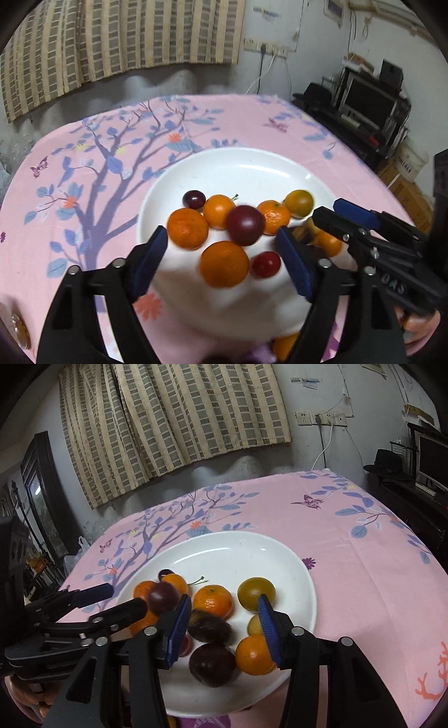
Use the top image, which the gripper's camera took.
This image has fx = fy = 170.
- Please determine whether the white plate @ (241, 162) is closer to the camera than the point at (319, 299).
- no
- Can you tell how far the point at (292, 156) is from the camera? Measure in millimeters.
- roughly 318 mm
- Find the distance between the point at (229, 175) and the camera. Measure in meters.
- roughly 0.252 m
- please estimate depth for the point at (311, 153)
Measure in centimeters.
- roughly 32.9 cm
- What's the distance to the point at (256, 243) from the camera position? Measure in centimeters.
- roughly 18.6 cm
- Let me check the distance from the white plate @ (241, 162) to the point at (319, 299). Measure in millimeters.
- roughly 231 mm
